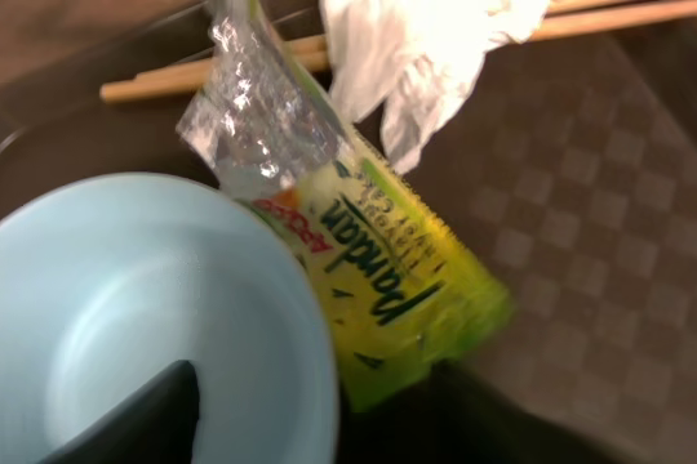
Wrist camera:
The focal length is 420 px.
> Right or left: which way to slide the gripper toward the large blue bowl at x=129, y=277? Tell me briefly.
My answer: left.
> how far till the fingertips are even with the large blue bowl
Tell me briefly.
Approximately 6.0 cm.
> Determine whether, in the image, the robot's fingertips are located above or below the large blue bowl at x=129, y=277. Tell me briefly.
In the image, the robot's fingertips are below the large blue bowl at x=129, y=277.
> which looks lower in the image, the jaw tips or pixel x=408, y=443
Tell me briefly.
In the image, pixel x=408, y=443 appears lower than the jaw tips.
